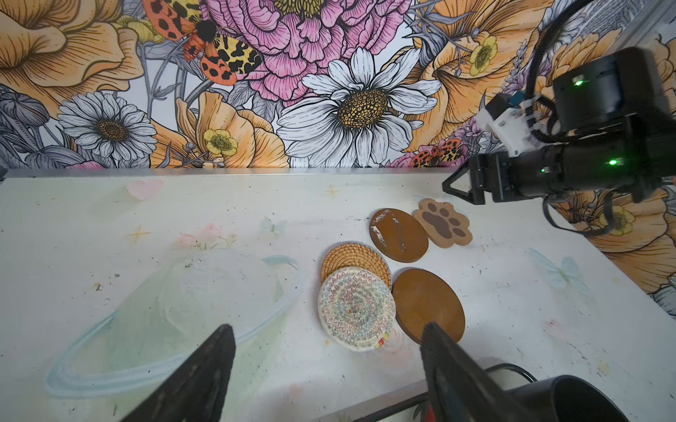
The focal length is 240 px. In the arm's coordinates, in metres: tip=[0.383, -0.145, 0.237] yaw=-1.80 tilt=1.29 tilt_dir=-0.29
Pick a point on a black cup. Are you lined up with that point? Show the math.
Black cup: pixel (577, 398)
Where the gripper would land if it went straight down: below the picture
Offset right in the picture ~ 0.278 m
Offset up in the picture ~ 0.009 m
Picture right, in the arm's axes = (cos(yaw), sin(yaw)) = (cos(-1.80), sin(-1.80)) = (-0.227, -0.974)
Picture up, in the arm's axes = (-sin(yaw), cos(yaw)) = (0.974, -0.227)
Move = offset right * picture right + offset up * picture up = 0.278 * (-0.227, -0.974) + 0.009 * (0.974, -0.227) = (-0.054, -0.273) m
Goal = tip + move = (0.383, -0.145) + (-0.054, -0.273) = (0.329, -0.418) m
Length of the move = sqrt((-0.054)**2 + (-0.273)**2) = 0.278 m
Lined up (within 0.02 m)? 0.278 >= 0.02, so no
